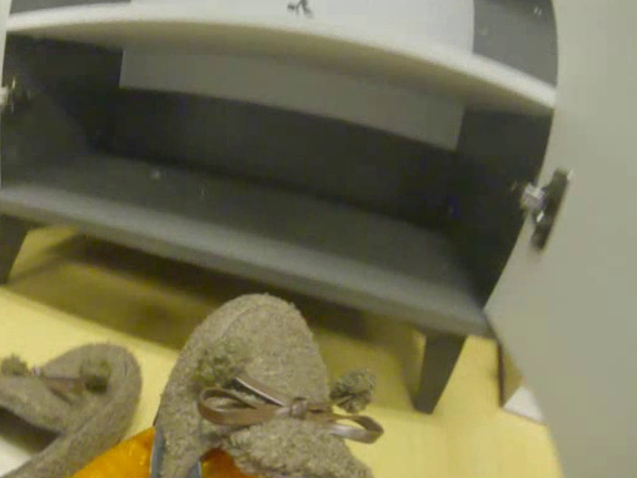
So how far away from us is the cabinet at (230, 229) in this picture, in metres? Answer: Roughly 0.324 m.
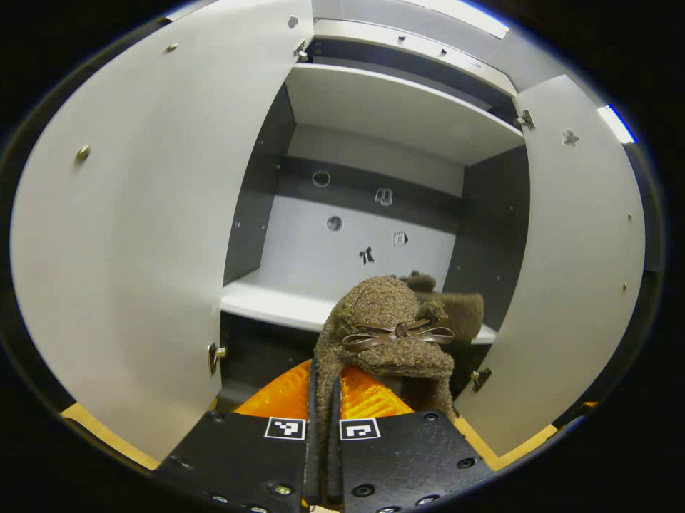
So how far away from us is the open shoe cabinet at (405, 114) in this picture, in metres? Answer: Roughly 0.362 m.
